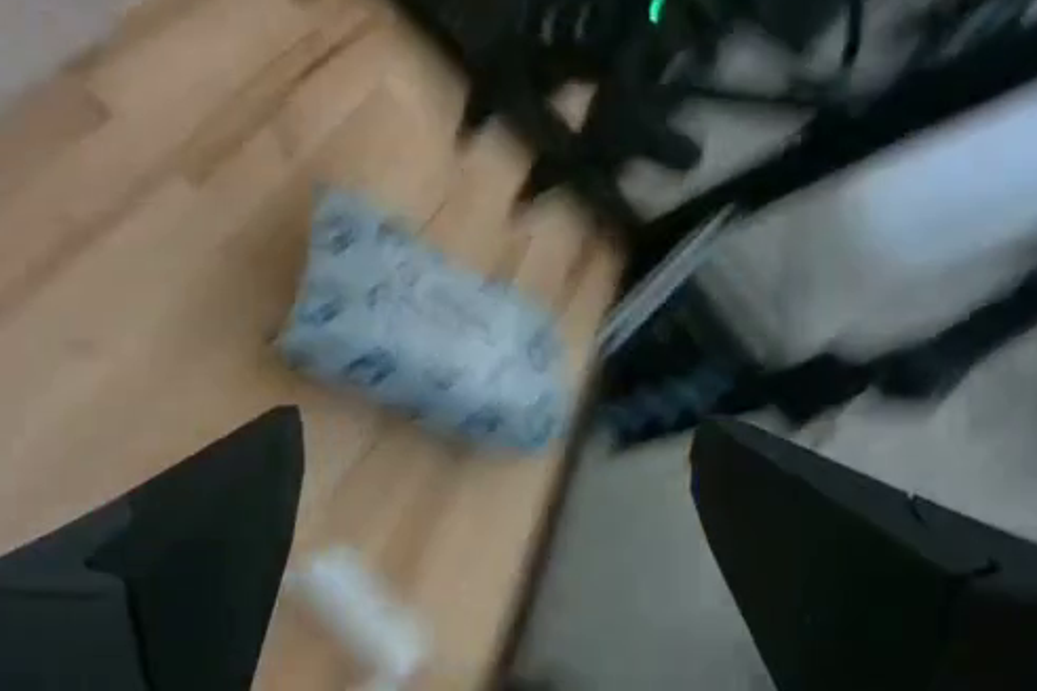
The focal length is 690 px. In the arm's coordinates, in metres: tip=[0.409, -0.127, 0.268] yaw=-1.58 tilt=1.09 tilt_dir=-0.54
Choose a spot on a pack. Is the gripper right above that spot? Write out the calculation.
Pack: pixel (418, 321)
Where the gripper would land: (26, 595)
Gap right in the picture ≈ 0.146 m
Gap up in the picture ≈ 0.154 m
Picture right, in the arm's axes = (cos(yaw), sin(yaw)) = (cos(-1.58), sin(-1.58)) = (-0.009, -1.000)
Picture up, in the arm's axes = (-sin(yaw), cos(yaw)) = (1.000, -0.009)
Move = gap right × picture right + gap up × picture up = 0.146 × (-0.009, -1.000) + 0.154 × (1.000, -0.009) = (0.153, -0.147) m
Target = tip + move = (0.409, -0.127) + (0.153, -0.147) = (0.562, -0.274) m
Distance to move = √(0.153² + (-0.147)²) = 0.212 m
Lined up (within 0.02 m)? 0.212 ≥ 0.02, so no
